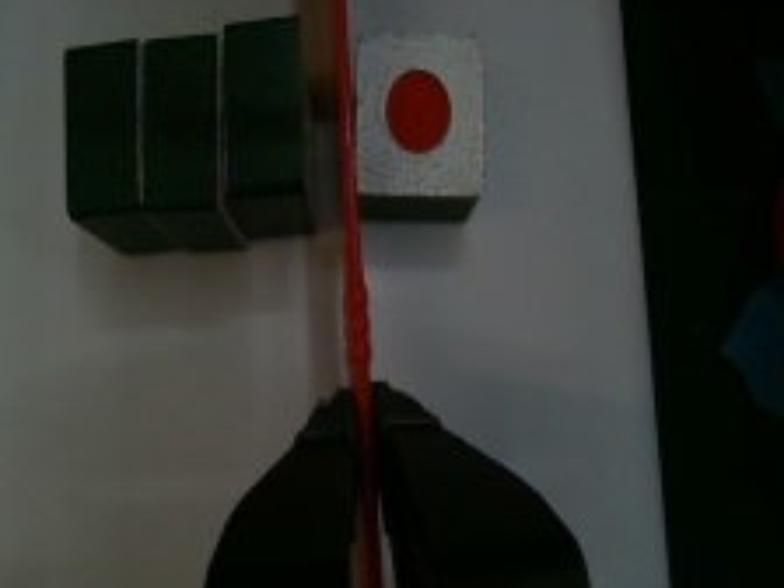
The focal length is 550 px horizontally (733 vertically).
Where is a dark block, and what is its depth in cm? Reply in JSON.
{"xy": [267, 110], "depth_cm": 13.7}
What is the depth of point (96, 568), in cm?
17.1
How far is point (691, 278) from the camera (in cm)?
16.5
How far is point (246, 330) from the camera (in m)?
0.175
